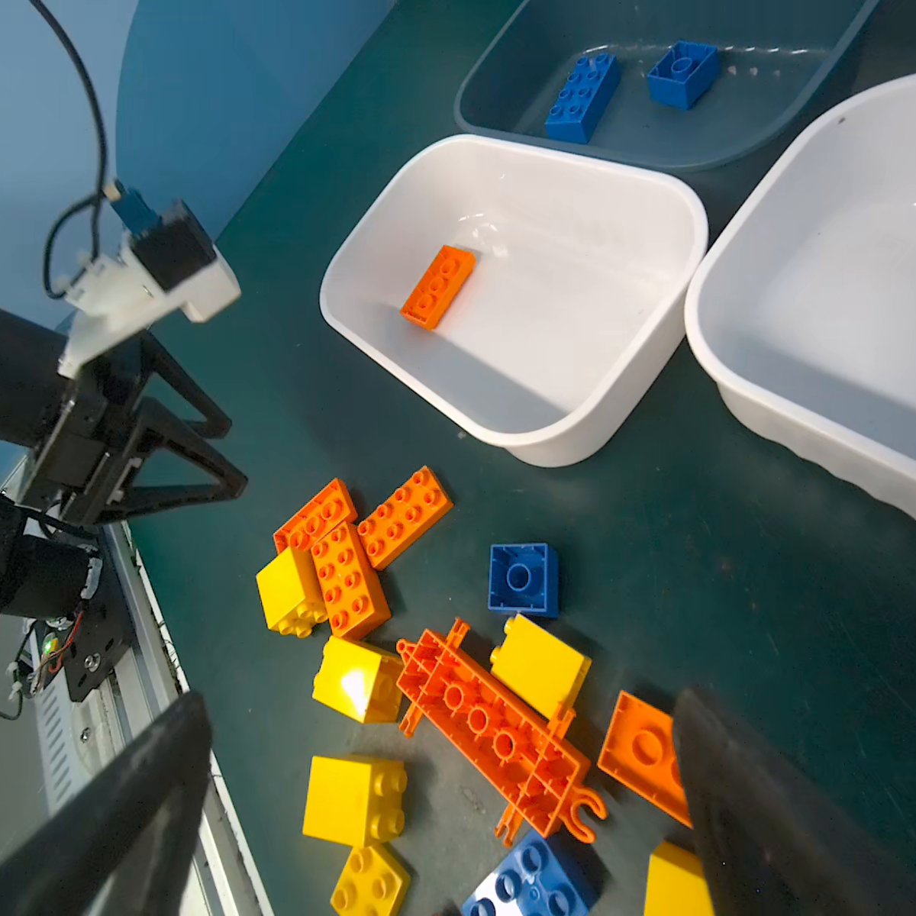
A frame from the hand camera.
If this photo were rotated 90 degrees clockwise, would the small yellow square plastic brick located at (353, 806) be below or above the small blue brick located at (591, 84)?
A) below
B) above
B
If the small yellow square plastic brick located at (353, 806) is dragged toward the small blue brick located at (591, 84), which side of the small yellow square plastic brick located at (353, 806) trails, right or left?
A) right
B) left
B
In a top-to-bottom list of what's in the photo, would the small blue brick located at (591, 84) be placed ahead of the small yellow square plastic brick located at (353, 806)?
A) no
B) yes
B
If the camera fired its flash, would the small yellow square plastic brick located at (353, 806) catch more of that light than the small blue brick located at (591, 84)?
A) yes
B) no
A
